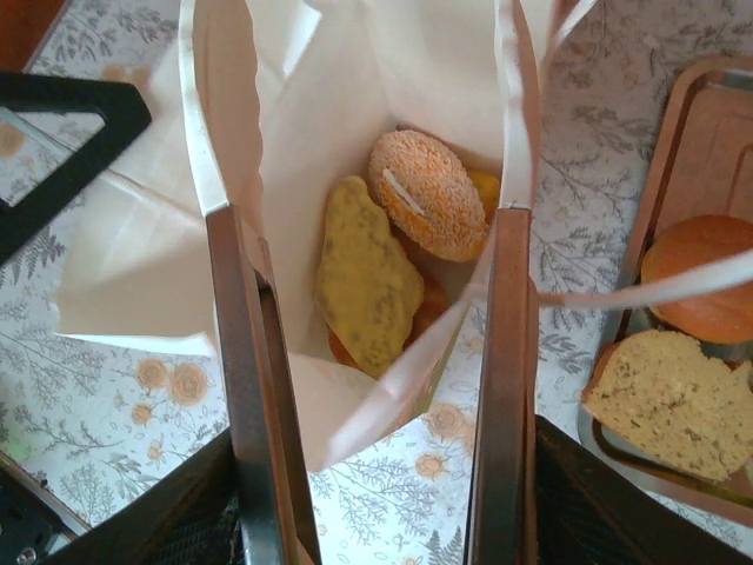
With a forward move of 440 mm, do the fingertips end up short of where they'd be level with the tan toy bread slice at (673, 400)? (yes/no)
=> No.
The round bun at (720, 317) left of the jaws? (yes/no)
=> No.
which way do i move the gripper sideways to line up with the tan toy bread slice?
=> Right.
